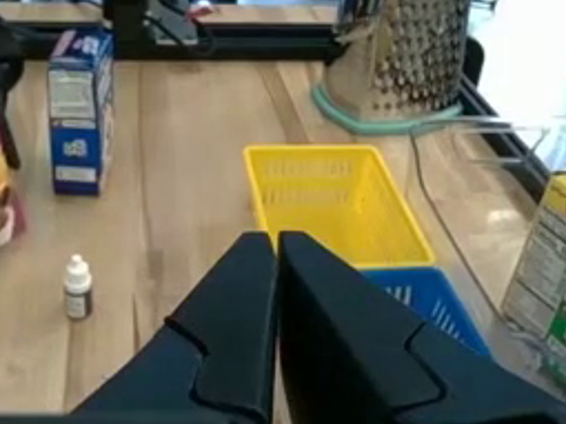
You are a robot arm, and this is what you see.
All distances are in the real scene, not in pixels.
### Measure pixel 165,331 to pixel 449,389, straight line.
About 28 millimetres.

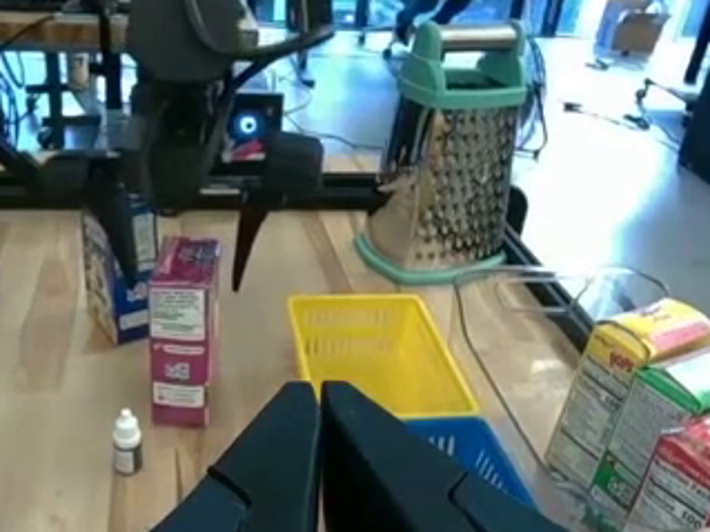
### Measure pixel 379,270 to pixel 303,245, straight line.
About 91 millimetres.

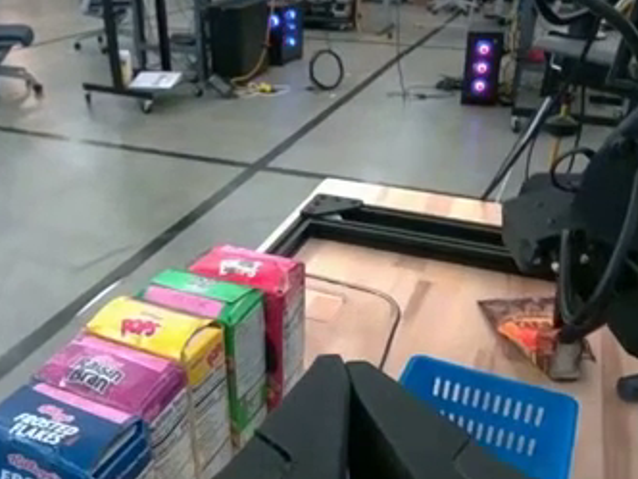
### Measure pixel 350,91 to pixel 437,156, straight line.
About 1376 millimetres.

